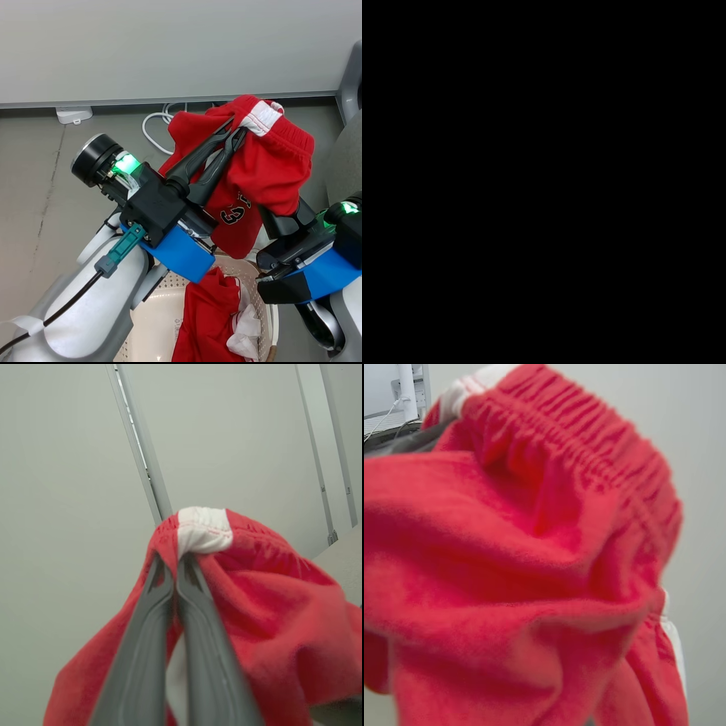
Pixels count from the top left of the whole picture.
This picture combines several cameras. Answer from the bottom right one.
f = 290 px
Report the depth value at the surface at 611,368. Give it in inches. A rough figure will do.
23 inches.

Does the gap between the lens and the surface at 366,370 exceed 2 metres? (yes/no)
No.

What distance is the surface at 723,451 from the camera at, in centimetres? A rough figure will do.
55 centimetres.

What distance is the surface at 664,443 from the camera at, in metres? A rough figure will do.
0.58 metres.

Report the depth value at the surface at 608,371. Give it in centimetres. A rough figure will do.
59 centimetres.

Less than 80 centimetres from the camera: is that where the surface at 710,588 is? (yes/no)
Yes.

